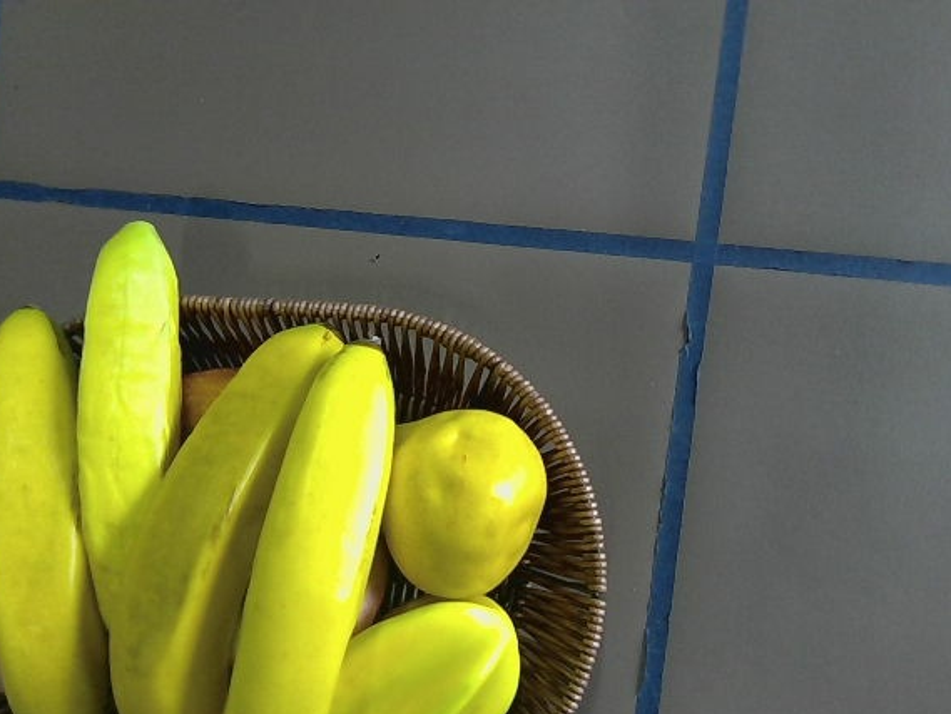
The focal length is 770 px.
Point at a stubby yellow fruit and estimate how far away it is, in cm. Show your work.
Location: (467, 494)
Edges: (451, 598), (478, 411)
Span in pixels = √((478 - 451)² + (598 - 411)²) = 189 px
Actual span ≈ 7.5 cm
Distance = focal length × actual span / span in pixels = 770 × 7.5 / 189 = 30.6 cm
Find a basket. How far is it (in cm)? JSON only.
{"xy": [443, 368], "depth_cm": 34.9}
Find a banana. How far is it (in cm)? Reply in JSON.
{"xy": [50, 644], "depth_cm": 28.8}
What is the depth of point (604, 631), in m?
0.358
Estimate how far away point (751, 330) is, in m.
0.356
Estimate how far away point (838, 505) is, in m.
0.346
